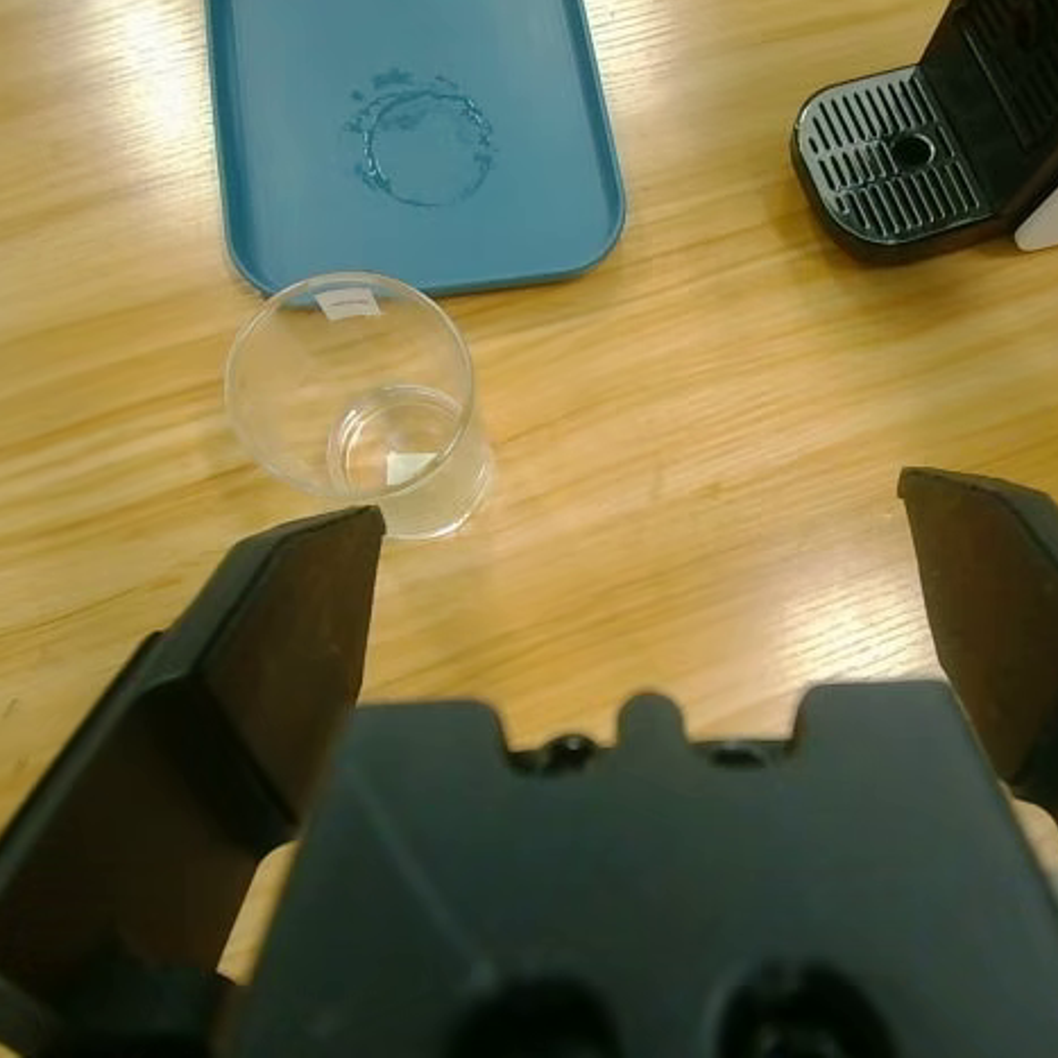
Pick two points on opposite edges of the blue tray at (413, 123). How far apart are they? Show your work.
True size ≈ 17.2 cm
Edge pixels: (218, 132), (610, 132)
Size in the image = 610 - 218 = 392 px
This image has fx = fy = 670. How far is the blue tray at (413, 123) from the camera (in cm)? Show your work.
Distance from the camera = focal length * true size / size in the image = 670 * 17.2 / 392 = 29.4 cm
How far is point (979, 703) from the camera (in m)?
0.09
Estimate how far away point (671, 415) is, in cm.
29.8
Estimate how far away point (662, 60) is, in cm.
32.8
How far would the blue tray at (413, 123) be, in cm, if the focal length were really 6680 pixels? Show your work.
Distance from the camera = focal length * true size / size in the image = 6680 * 17.2 / 392 = 293.1 cm
